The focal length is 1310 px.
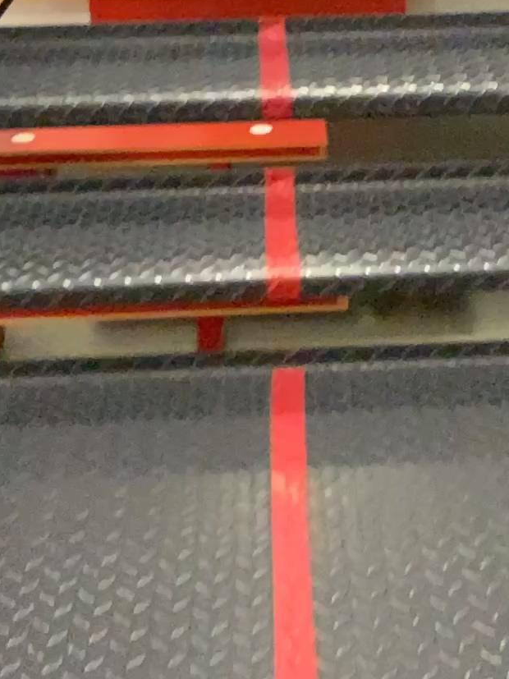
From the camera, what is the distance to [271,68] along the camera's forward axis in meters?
2.17

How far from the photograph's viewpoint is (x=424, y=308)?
6.41ft

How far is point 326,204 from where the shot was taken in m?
2.04

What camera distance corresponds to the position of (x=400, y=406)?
6.16ft

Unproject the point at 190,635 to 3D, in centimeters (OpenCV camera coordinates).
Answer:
(-7, 32, 151)

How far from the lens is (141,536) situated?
65.2 inches

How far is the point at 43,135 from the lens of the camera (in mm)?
2094

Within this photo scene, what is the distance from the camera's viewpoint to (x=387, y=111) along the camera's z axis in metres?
2.15

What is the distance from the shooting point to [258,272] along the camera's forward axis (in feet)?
6.28

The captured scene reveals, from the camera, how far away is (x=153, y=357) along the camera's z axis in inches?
78.6

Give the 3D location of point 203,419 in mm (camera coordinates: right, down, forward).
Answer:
(-71, 110, 1878)
